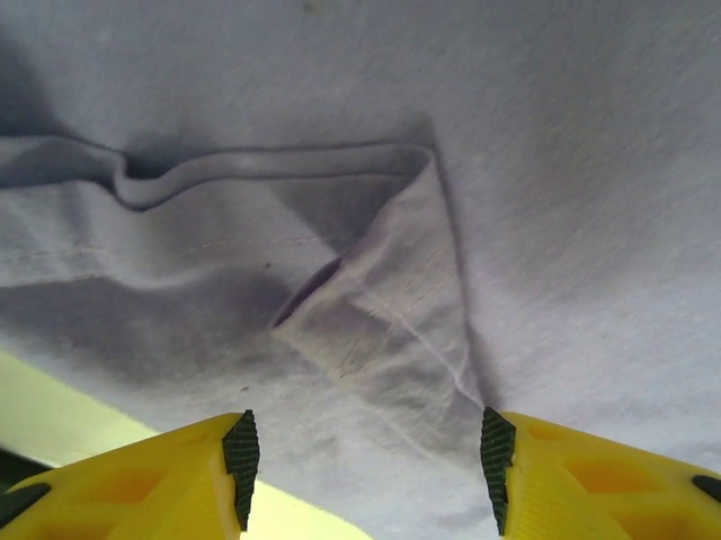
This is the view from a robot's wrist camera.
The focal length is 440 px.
need distance the surface at (180, 124) to the surface at (104, 239)

I'd say 3.0 centimetres.

What is the depth value of the surface at (72, 72)?

The surface at (72, 72) sits about 8.0 centimetres away.

Check: the surface at (217, 180) nearer than 5 centimetres to camera? (yes/no)

No

Depth of the surface at (7, 219) from the viewer?

The depth is 8.1 centimetres.

what is distance of the surface at (180, 124) to the camera

It's 8.6 centimetres away.

What is the depth value of the surface at (34, 215)?

The camera is 8.3 centimetres from the surface at (34, 215).

How far back from the lens is the surface at (104, 239)?

Roughly 9.4 centimetres from the viewpoint.

